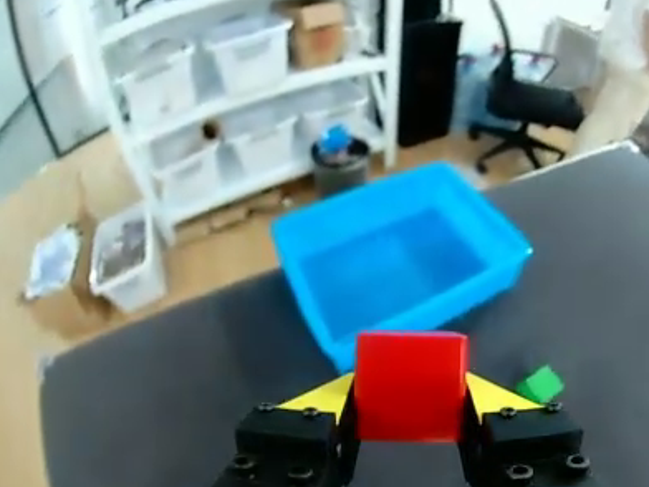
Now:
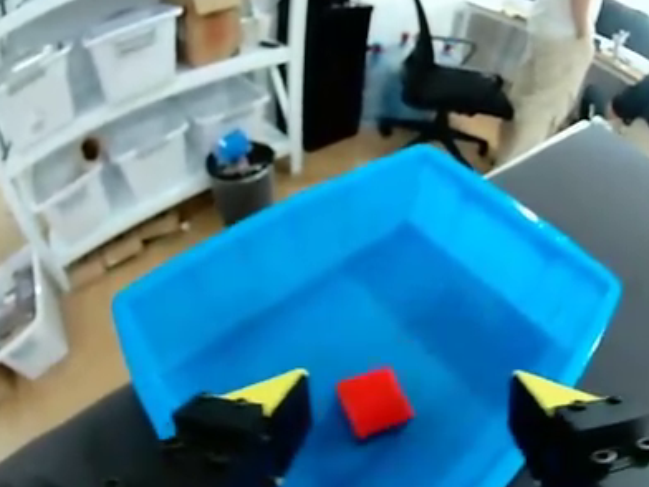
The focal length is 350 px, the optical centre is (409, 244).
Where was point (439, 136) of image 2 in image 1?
[521, 144]
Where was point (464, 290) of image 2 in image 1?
[460, 248]
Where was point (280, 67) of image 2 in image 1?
[379, 73]
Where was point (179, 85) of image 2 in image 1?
[290, 84]
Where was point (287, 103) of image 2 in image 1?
[384, 105]
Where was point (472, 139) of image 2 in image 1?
[550, 149]
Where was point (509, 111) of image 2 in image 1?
[576, 128]
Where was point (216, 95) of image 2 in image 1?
[321, 92]
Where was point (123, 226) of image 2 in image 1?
[231, 196]
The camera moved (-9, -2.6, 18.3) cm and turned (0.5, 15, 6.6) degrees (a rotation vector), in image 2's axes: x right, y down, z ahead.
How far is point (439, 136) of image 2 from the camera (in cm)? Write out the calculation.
Match in image 1: (521, 144)
Lens distortion: too large to triangulate
Depth: about 167.7 cm
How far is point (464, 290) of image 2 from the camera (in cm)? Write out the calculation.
Match in image 1: (460, 248)
Lens distortion: small
With the camera's turn undone = (460, 248) rotated by (-0.5, -15, -6.6) degrees = (368, 250)
Parallax in x = 368 - 464 = -96 px
Pixels from centre = 368 - 409 = -41 px
Depth = (focal length * move right - pixels from centre * move ahead) / parallax = (350 * (-9) - (-41) * 18.3) / (-96) = (-3150 - (-750.3)) / (-96) = -2399.7 / (-96) = 25.0 cm
